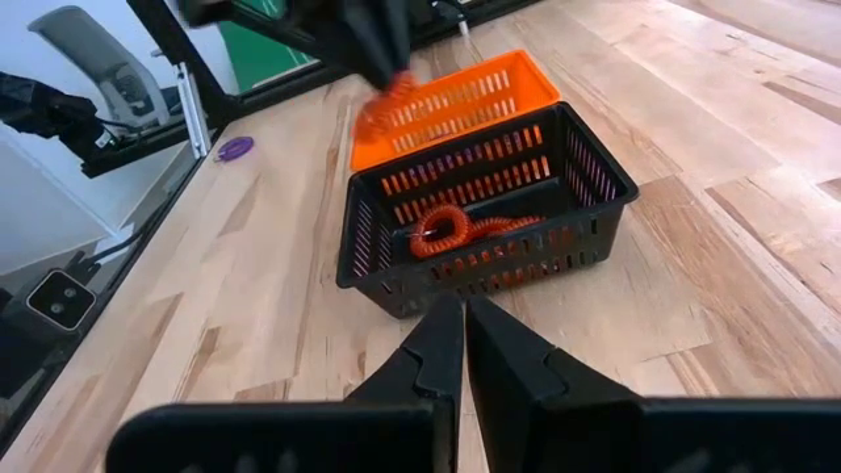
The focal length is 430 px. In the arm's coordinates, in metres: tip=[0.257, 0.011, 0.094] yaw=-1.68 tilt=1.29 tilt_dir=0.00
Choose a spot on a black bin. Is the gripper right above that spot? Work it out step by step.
Black bin: pixel (486, 224)
Spot straight below the gripper: below the picture
Gap right in the picture ~ -0.001 m
Gap up in the picture ~ 0.151 m
Picture right, in the arm's axes = (cos(yaw), sin(yaw)) = (cos(-1.68), sin(-1.68)) = (-0.109, -0.994)
Picture up, in the arm's axes = (-sin(yaw), cos(yaw)) = (0.994, -0.109)
Move = gap right * picture right + gap up * picture up = -0.001 * (-0.109, -0.994) + 0.151 * (0.994, -0.109) = (0.150, -0.015) m
New position = tip + move = (0.257, 0.011) + (0.150, -0.015) = (0.407, -0.004) m
Distance to move = sqrt(0.150**2 + (-0.015)**2) = 0.151 m
Lined up (within 0.02 m)? 0.151 >= 0.02, so no
